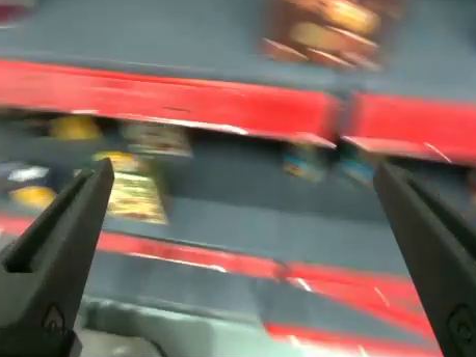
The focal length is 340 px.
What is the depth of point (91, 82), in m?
0.281
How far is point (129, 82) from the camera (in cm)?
27.5
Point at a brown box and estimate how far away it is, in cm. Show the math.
Position in the image: (331, 27)
Opposite edges: (271, 32), (388, 32)
Size in pixels = 388 − 271 = 117 px
Actual size ≈ 8.2 cm
Depth = focal length × actual size ÷ size in pixels = 340 × 8.2 ÷ 117 = 23.8 cm
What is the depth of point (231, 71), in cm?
26.9
